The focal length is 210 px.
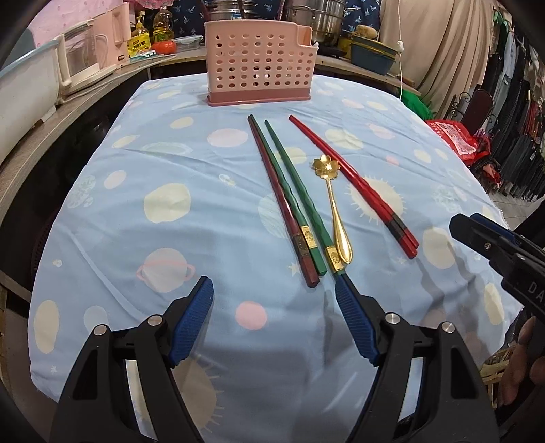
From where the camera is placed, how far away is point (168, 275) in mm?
129

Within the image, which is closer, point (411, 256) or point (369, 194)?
point (411, 256)

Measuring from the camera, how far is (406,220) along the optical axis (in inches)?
6.97

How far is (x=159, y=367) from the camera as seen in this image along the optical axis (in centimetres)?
4.8

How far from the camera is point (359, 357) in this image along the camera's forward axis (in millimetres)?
105

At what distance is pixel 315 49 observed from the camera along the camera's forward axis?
259mm

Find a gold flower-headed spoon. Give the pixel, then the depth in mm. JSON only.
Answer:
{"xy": [334, 204], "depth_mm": 179}

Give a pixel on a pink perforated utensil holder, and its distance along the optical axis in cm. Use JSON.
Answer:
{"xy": [259, 65], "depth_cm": 25.9}

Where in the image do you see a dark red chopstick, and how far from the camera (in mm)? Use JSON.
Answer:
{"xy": [279, 198], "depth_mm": 177}

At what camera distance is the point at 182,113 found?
27.3 centimetres

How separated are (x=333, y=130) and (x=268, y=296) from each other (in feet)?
0.789

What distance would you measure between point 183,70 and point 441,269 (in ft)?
2.833

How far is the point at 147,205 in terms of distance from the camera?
0.534 feet

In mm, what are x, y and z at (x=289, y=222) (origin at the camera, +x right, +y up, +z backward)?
(13, -1, -161)

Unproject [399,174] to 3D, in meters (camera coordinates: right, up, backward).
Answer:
(0.156, 0.057, -0.221)

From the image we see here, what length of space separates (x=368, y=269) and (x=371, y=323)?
8.0cm

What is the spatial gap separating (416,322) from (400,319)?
0.080 m

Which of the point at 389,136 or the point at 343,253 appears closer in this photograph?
the point at 343,253

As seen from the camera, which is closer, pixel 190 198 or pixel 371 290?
pixel 371 290

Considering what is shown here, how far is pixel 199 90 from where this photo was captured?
348 mm
